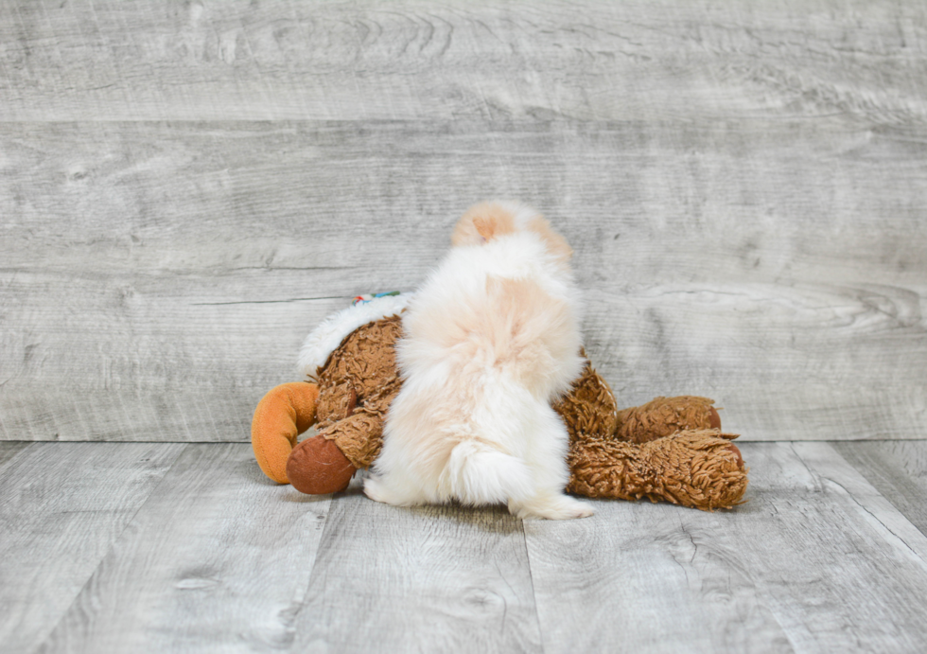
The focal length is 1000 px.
Please estimate how far the pomeranian puppy @ [486, 373] lies from the brown plush stuffed toy @ [588, 417]. (in cm) Reply in plain English.
The segment joining the pomeranian puppy @ [486, 373] and the brown plush stuffed toy @ [588, 417] has a length of 10.5 cm.

What's the z-distance of the brown plush stuffed toy from the camera, in cm? Reply in plain English.
From the look of it, the brown plush stuffed toy is 73.6 cm from the camera.

I'm trying to figure out if pixel [365, 51] or the pomeranian puppy @ [486, 373] is closer to the camera. Which? Reply in plain English.
In the depth comparison of pixel [365, 51] and the pomeranian puppy @ [486, 373], the closer one is the pomeranian puppy @ [486, 373].

